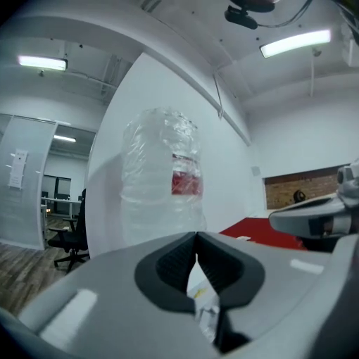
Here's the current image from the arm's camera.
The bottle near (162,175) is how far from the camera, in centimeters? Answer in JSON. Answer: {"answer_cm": 24.5}
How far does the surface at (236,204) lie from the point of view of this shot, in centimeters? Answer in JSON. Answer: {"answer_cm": 109.2}
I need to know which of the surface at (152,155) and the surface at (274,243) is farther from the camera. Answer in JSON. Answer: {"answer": "surface at (274,243)"}
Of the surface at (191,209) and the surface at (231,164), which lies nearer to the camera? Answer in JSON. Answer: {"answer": "surface at (191,209)"}
